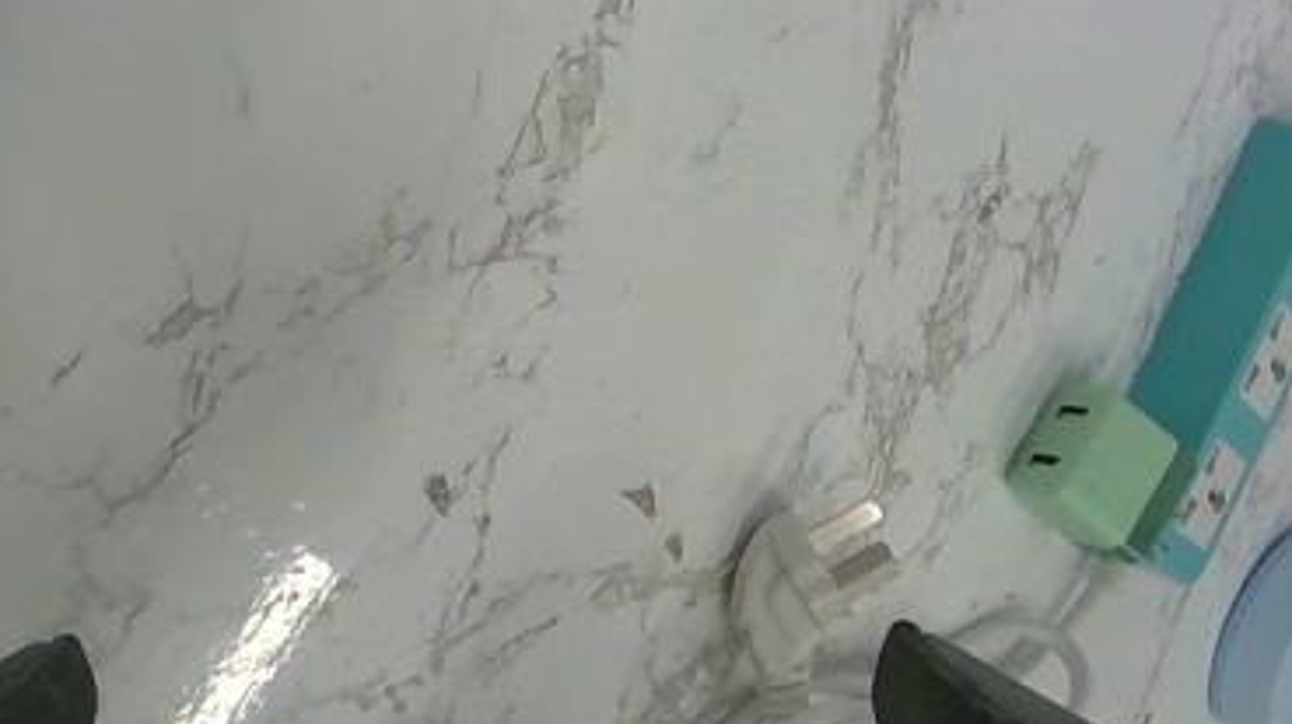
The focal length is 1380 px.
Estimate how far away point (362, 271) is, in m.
0.260
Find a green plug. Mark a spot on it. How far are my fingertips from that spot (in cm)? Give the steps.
Where the fingertips would meet: pixel (477, 666), depth ≈ 14.9 cm
Green plug: pixel (1090, 470), depth ≈ 41.6 cm
Forward = object depth - fingertip depth = 41.6 - 14.9 = 26.7 cm
Right of the fingertips ≈ 18.3 cm
Down from the fingertips ≈ -2.6 cm
Straight-line distance = √(forward² + right² + down²) = √(26.7² + 18.3² + (-2.6)²) = 32.5 cm
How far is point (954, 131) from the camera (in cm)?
36.1
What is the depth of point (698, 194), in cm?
30.8
